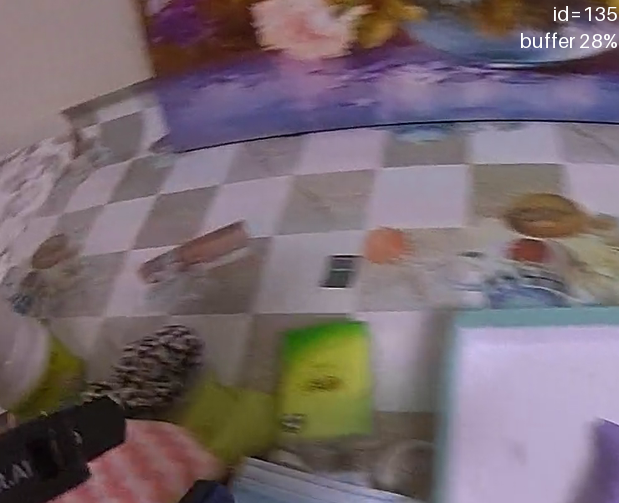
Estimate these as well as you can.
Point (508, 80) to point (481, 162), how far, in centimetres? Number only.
7.2

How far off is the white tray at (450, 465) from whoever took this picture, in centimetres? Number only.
20.7

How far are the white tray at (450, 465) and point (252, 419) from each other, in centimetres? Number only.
11.2

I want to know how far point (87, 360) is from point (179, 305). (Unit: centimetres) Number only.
8.6

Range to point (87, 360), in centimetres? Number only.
35.6

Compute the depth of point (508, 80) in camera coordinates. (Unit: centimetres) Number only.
35.9

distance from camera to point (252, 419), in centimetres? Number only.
26.8

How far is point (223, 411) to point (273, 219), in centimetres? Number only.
15.3

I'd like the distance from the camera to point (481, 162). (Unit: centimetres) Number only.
35.6

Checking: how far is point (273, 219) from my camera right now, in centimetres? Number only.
38.0

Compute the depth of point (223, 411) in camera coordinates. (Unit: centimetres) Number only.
27.8

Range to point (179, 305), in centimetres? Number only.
35.7

